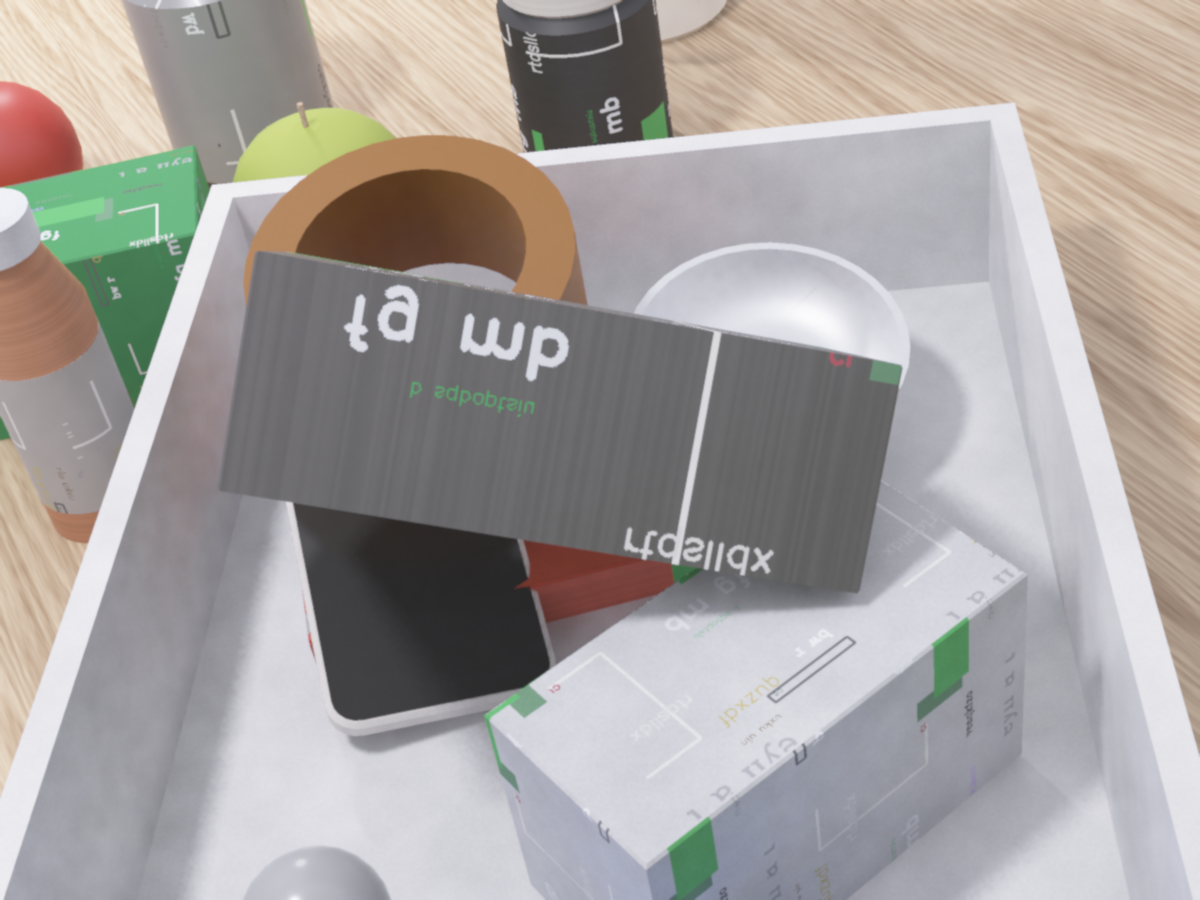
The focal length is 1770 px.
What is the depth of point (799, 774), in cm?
43.5
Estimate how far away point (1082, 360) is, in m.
0.528
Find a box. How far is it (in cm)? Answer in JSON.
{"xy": [556, 422], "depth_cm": 44.4}
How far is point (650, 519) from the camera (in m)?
0.449
